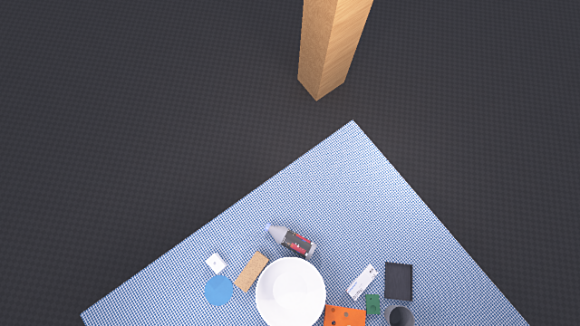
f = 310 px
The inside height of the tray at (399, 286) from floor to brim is 0.9 cm.
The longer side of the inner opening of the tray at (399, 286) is 11.9 cm.
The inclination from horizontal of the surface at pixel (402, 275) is 0°.
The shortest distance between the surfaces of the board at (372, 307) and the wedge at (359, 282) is 1.7 cm.
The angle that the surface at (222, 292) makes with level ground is 0°.
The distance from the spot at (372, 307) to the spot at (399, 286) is 12.4 cm.
